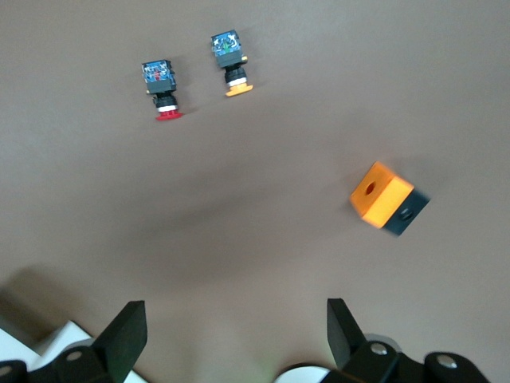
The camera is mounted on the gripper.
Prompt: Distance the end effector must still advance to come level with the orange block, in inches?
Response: 10.5

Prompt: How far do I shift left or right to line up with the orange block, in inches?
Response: right by 7.3

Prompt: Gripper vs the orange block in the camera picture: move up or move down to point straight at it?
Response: up

